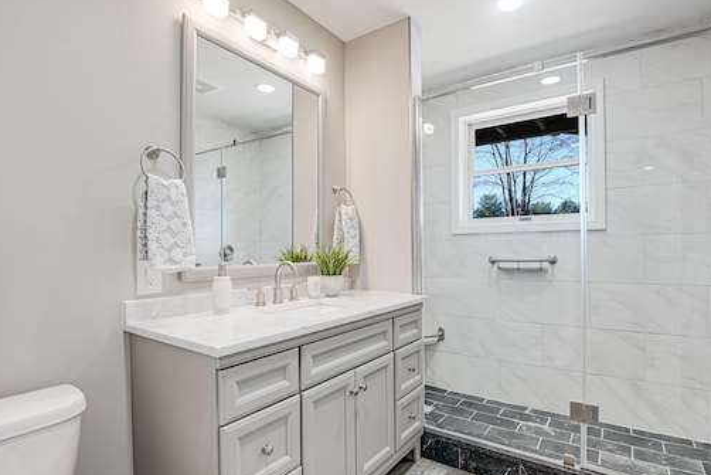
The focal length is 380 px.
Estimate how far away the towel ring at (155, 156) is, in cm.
145.6
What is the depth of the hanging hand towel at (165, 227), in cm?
140.9
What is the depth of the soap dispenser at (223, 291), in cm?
160.4
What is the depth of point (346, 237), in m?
2.303
